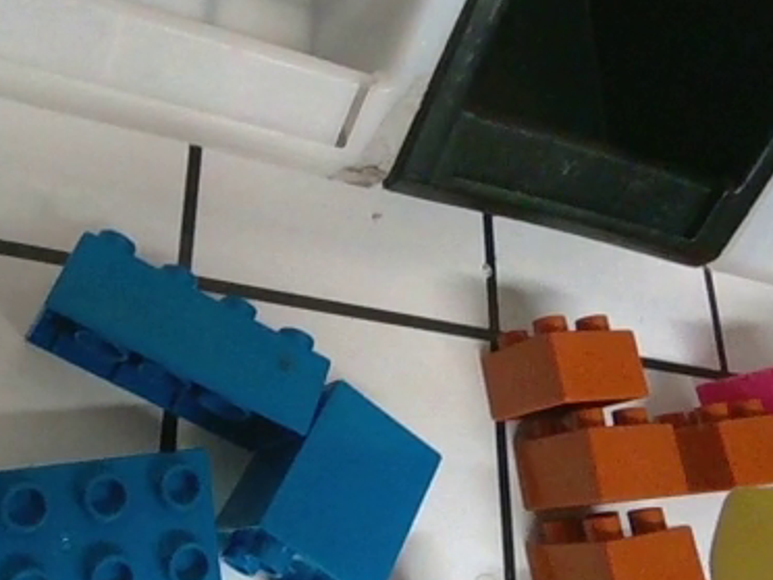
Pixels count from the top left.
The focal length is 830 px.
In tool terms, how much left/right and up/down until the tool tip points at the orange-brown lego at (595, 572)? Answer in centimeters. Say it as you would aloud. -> seven centimetres right, ten centimetres down
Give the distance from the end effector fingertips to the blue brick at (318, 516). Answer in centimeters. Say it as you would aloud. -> nine centimetres
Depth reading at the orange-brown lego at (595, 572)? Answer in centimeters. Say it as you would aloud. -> twenty-one centimetres
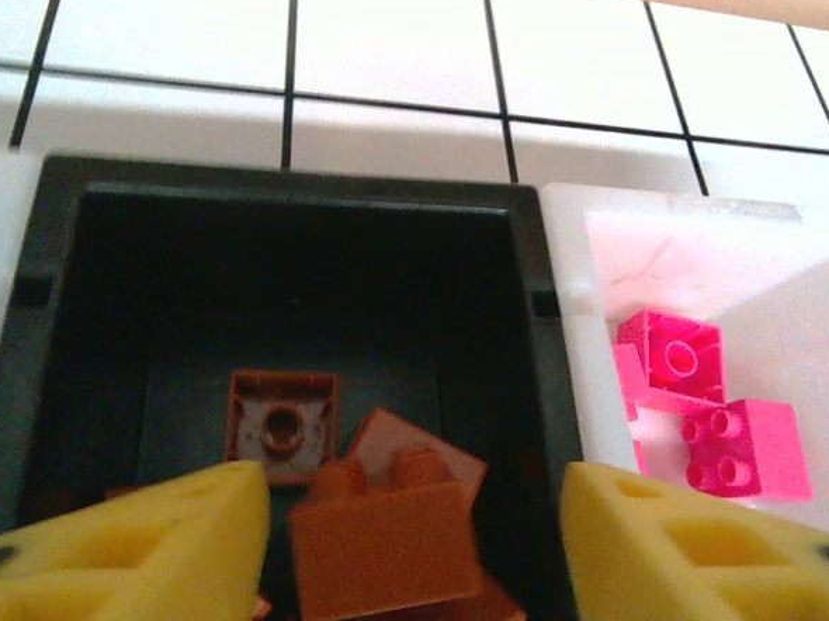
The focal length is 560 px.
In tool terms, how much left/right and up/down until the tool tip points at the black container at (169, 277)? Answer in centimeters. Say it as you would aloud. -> seven centimetres left, zero centimetres up
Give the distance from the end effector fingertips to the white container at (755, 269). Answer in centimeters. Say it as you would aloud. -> fifteen centimetres
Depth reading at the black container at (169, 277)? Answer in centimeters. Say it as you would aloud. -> sixteen centimetres
